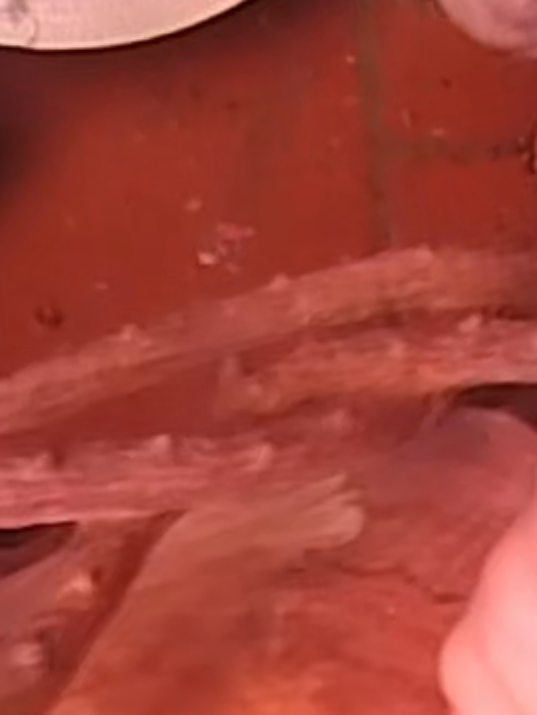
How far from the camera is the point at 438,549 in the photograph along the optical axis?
0.883 feet

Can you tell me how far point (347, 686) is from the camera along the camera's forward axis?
0.249 metres

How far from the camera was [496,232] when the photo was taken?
0.584m

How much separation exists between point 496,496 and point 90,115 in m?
0.347

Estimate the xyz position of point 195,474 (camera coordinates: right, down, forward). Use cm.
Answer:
(-1.2, 1.8, 21.8)

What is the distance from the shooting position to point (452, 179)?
591 millimetres

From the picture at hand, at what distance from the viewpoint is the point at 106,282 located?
548 mm

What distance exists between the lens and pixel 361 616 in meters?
0.260

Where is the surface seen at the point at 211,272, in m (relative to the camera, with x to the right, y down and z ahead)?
(-0.023, -0.035, 0.556)

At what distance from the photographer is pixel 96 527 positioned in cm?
21.6

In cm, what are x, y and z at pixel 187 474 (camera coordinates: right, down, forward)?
(-1.3, 1.8, 21.8)

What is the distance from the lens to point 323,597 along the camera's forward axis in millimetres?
264

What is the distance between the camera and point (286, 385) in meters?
0.246
